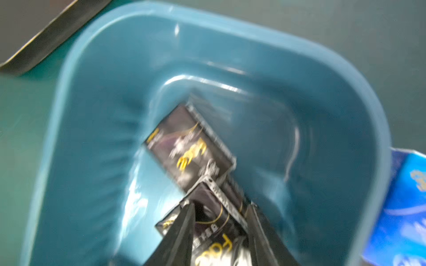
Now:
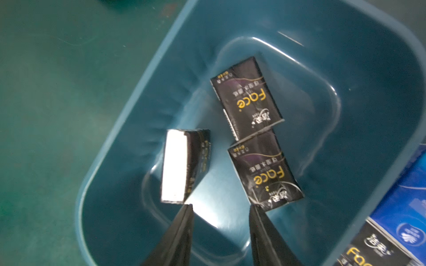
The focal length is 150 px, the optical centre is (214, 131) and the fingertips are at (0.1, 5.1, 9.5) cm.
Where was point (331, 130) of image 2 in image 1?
[296, 157]
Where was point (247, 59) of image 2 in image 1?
[176, 108]
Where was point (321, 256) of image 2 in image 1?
out of view
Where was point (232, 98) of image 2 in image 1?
[170, 162]
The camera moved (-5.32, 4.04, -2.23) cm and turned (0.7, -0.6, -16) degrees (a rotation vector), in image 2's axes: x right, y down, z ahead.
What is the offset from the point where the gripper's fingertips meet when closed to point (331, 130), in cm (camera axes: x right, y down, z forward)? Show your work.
Same point in image 1: (296, 157)
Lens distortion: small
With the camera's turn undone = (296, 157) rotated by (-0.7, 0.6, 16) degrees = (288, 181)
Shift in y = 181 − 130 = 51 px
Pixels from centre = 181 − 131 = 50 px
Depth = (focal length × move down − pixels from centre × move ahead) / shift = (150 × 4.04 − 50 × (-2.23)) / 51 = (606 − (-111.5)) / 51 = 717.5 / 51 = 14.1 cm
Right of the camera = (x − centre x) × depth / focal length = (331 − 214) × 14.1 / 150 = 11.0 cm
Down from the camera = (y − centre y) × depth / focal length = (130 − 131) × 14.1 / 150 = -0.1 cm
From the fingertips = (right, down, depth) − fingertips = (11.0, -0.1, 14.1) − (0.1, 5.1, 9.5) = (10.9, -5.2, 4.6) cm
Would closing now pinch that exact spot? no
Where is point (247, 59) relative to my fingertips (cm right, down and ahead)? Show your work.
Same point in image 1: (176, 108)
Lens distortion: small
With the camera's turn undone = (176, 108) rotated by (-0.7, 0.6, 16) degrees = (185, 101)
Shift in x = 185 − 247 = -62 px
Pixels from centre = 185 − 214 = -29 px
Depth = (focal length × move right − pixels from centre × move ahead) / shift = (150 × (-5.32) − (-29) × (-2.23)) / (-62) = (-798 − 64.67) / (-62) = -862.67 / (-62) = 13.9 cm
Right of the camera ≈ 3.0 cm
Down from the camera ≈ -6.2 cm
From the fingertips = (right, down, depth) − fingertips = (3.0, -6.2, 13.9) − (0.1, 5.1, 9.5) = (2.9, -11.3, 4.4) cm
Would closing now pinch that exact spot? no
